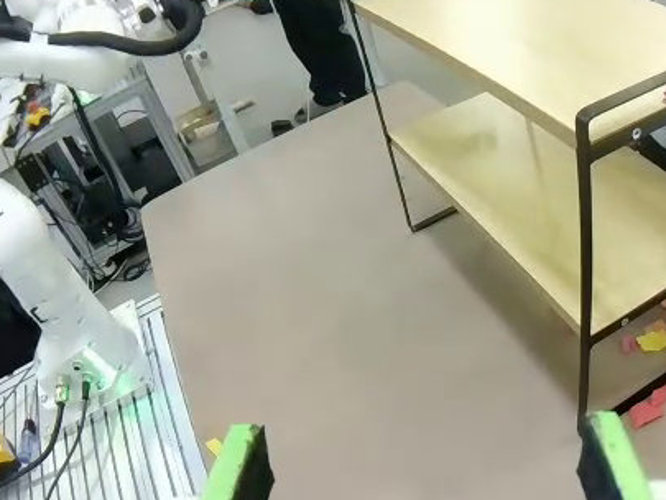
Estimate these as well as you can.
- how far point 148,171 from point 388,361
Answer in mm. Number only.
= 2157
- how far point 106,268 from point 5,393
Answer in mm. Number only.
= 1509
- how far point 94,267 from point 132,354
Answer in mm. Number only.
= 1622
- Check whether the distance from the camera to point 106,268 is below 1000 mm. Return a boolean.
= false
